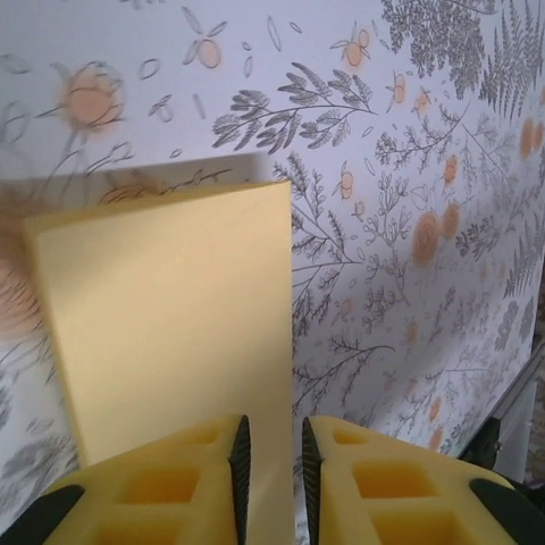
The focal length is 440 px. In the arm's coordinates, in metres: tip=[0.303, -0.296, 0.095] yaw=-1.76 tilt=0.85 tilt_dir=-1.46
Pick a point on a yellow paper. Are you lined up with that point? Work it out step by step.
Yellow paper: at (167, 295)
Where the gripper would land if lowered straight down: (131, 359)
Offset right in the picture ~ 0.014 m
Offset up in the picture ~ 0.018 m
Picture right, in the arm's axes = (cos(yaw), sin(yaw)) = (cos(-1.76), sin(-1.76)) = (-0.188, -0.982)
Picture up, in the arm's axes = (-sin(yaw), cos(yaw)) = (0.982, -0.188)
Move = offset right * picture right + offset up * picture up = 0.014 * (-0.188, -0.982) + 0.018 * (0.982, -0.188) = (0.015, -0.017) m
Goal = tip + move = (0.303, -0.296) + (0.015, -0.017) = (0.318, -0.313) m
Distance to move = sqrt(0.015**2 + (-0.017)**2) = 0.023 m
Lined up (within 0.02 m)? 0.023 >= 0.02, so no
